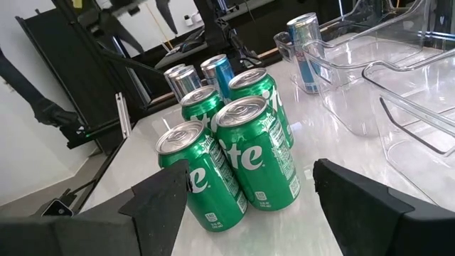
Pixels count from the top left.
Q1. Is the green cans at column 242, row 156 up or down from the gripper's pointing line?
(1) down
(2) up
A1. 1

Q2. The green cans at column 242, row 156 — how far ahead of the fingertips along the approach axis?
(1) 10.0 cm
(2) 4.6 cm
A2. 1

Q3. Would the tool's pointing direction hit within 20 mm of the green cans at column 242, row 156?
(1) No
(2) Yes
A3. 1

